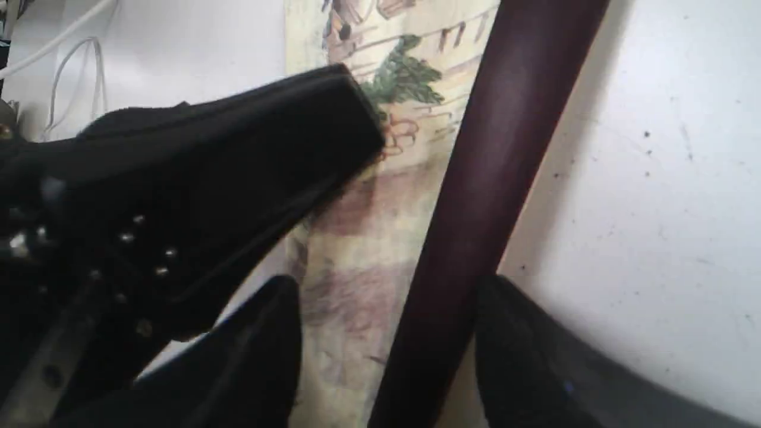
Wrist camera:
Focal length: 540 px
How far do I shift left or right to line up with the dark maroon guard at x=545, y=28? In centimetres, please. Leave out the unit. Use signs: + is right.
+3.6
Up or down, going by the wrist camera, to point the end effector at the dark maroon guard at x=545, y=28?
up
